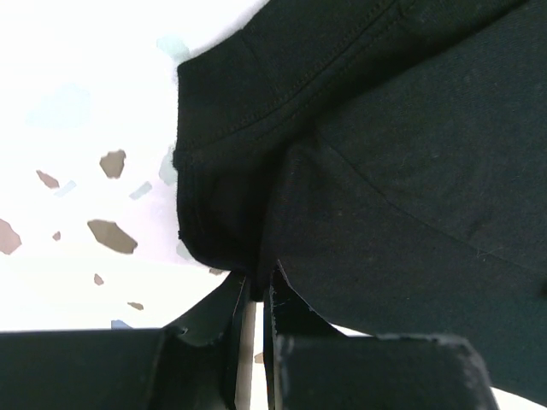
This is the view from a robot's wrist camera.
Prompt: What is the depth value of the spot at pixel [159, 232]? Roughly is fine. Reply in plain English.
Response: Looking through the camera, the spot at pixel [159, 232] is about 5 inches away.

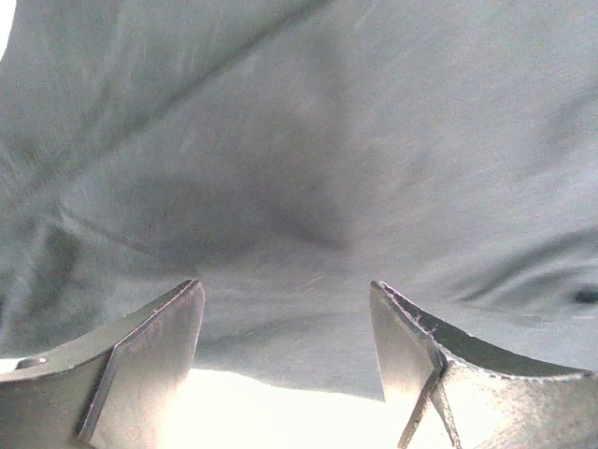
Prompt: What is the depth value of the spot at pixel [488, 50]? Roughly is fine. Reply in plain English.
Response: Looking through the camera, the spot at pixel [488, 50] is about 5 inches away.

